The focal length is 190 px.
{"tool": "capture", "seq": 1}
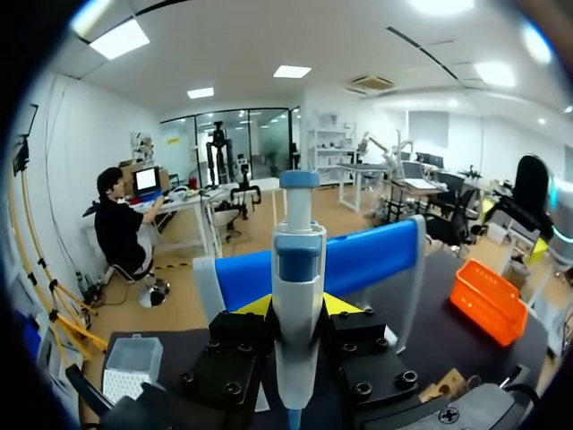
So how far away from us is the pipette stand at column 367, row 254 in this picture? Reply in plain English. 0.7 feet or so.
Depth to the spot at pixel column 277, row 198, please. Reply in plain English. That's 12.8 feet.
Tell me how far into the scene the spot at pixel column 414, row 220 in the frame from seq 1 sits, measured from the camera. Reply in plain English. The camera is 0.8 feet from the spot at pixel column 414, row 220 in the frame from seq 1.
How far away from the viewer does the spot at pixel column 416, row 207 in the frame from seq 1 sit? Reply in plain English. 7.2 feet from the camera.
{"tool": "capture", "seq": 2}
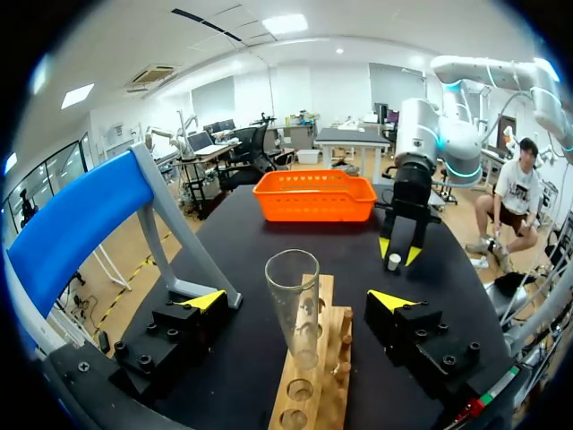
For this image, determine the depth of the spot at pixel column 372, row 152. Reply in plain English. Maybe 13.8 feet.
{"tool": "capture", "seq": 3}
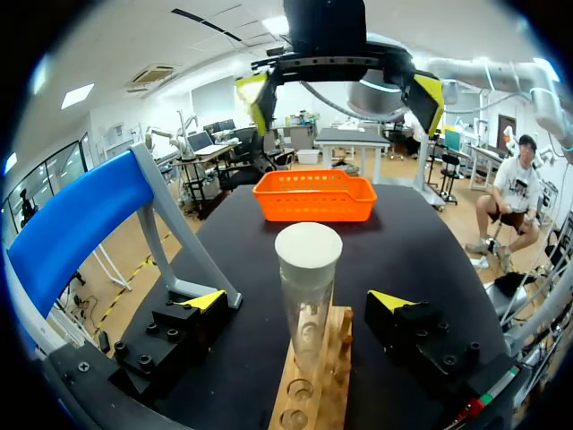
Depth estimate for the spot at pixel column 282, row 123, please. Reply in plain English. Roughly 14.9 feet.
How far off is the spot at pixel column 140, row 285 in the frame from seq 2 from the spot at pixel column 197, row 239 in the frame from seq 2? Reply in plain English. About 5.7 feet.
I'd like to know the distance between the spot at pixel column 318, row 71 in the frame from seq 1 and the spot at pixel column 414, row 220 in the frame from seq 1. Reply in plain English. Around 12.4 feet, point to point.
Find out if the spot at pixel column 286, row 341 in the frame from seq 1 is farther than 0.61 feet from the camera No.
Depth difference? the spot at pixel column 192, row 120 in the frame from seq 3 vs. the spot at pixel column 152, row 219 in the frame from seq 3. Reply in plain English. 7.8 feet behind.
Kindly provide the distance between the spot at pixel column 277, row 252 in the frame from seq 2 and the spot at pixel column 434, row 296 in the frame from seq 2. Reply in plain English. Estimated: 1.0 feet.
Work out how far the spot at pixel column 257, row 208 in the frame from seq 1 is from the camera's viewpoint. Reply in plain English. I'd estimate 11.2 feet.
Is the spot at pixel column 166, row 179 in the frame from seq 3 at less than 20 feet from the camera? Yes.
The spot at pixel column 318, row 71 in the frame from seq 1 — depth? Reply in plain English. 8.8 feet.
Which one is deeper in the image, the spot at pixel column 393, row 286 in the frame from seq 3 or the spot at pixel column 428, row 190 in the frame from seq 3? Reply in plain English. Looks like the spot at pixel column 428, row 190 in the frame from seq 3.
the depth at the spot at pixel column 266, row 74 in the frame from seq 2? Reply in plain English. That's 12.9 feet.
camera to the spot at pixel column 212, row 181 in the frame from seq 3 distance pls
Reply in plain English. It's about 7.6 feet away.
